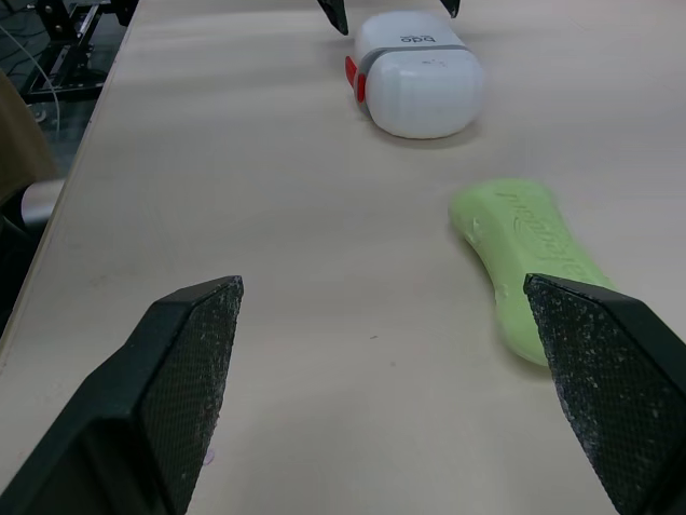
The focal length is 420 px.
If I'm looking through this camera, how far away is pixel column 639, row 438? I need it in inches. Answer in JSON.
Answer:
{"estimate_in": 2.5}
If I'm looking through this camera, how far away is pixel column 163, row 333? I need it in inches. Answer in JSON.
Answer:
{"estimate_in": 2.6}
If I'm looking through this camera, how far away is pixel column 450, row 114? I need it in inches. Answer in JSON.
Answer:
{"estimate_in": 9.6}
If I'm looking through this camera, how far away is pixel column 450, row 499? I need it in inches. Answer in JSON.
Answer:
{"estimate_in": 4.6}
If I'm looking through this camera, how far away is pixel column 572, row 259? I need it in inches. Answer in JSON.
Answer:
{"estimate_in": 6.4}
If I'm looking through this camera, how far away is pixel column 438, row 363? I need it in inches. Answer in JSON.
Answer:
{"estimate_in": 6.0}
